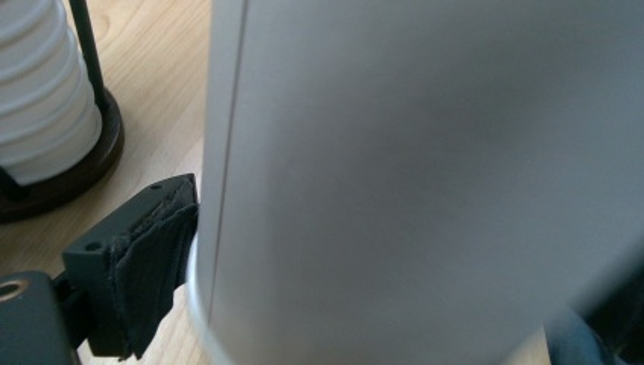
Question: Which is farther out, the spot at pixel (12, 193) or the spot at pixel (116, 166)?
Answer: The spot at pixel (116, 166)

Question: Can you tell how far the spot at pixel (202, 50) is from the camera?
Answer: Approximately 10 in

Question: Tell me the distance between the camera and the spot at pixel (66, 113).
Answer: Approximately 6 in

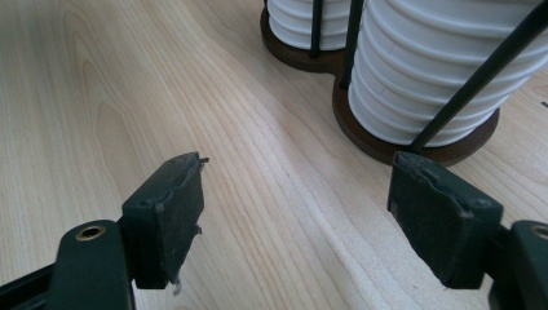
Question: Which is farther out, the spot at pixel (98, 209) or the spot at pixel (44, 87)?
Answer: The spot at pixel (44, 87)

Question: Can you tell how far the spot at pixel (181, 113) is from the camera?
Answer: Approximately 9 in

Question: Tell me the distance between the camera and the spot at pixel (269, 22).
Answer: Approximately 9 in

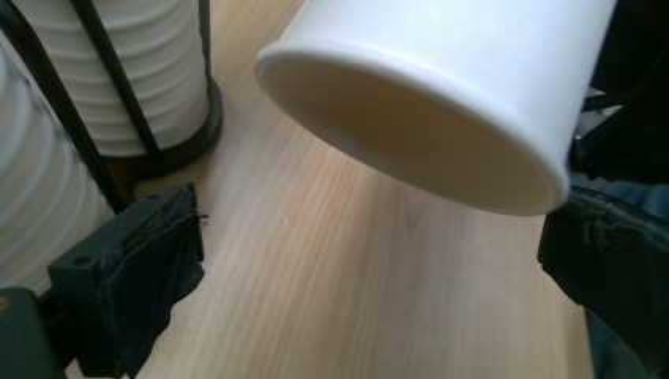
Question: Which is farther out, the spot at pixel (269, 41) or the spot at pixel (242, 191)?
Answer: The spot at pixel (269, 41)

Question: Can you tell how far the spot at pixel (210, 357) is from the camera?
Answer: Approximately 7 in

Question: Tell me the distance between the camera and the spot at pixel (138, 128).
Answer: Approximately 7 in

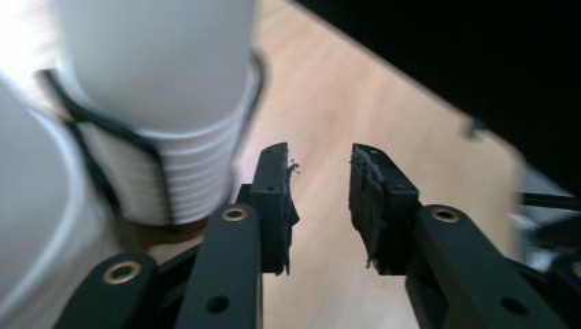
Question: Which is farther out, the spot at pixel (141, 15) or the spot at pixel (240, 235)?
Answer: The spot at pixel (141, 15)

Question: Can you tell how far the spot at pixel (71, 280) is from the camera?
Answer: Approximately 4 in

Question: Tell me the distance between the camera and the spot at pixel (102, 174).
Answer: Approximately 5 in

